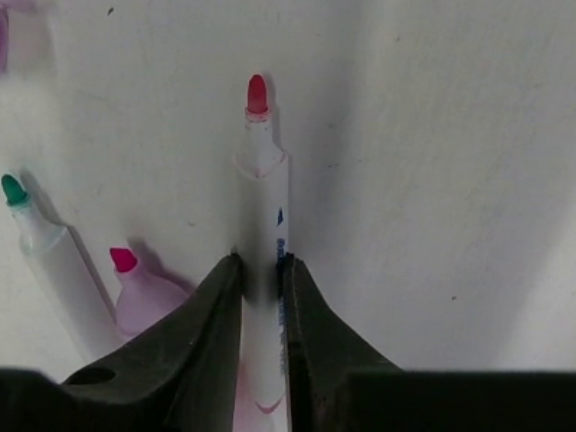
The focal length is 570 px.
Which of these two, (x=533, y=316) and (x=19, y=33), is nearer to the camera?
(x=19, y=33)

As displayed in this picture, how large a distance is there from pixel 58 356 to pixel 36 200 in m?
0.065

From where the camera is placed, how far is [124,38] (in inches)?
4.45

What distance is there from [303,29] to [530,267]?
9.3 cm

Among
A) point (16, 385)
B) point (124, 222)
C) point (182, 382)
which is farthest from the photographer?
point (124, 222)

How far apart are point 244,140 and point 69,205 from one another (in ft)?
0.160

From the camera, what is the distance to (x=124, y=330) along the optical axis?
161 millimetres

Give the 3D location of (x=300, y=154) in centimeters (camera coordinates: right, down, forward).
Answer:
(0.3, -1.4, 13.1)

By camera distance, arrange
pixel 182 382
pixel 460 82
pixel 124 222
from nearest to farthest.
pixel 182 382 < pixel 460 82 < pixel 124 222

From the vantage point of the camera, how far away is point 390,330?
0.567 feet

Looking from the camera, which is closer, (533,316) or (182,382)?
(182,382)

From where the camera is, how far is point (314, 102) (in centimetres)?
12.3

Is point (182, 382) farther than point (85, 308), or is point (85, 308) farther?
point (85, 308)

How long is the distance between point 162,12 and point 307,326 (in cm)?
6.6

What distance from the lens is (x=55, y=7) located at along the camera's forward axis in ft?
0.357

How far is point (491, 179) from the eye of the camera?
13.6 cm

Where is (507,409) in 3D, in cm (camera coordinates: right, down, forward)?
(1.3, 1.1, 3.4)

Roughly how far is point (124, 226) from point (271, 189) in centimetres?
4.1

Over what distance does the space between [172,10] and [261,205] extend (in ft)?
0.159

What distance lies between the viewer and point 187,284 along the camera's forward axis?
15.9 cm

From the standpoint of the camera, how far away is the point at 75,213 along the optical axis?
14.3cm

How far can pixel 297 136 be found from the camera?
0.421ft

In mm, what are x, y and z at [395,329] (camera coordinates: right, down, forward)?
(32, 34, 172)
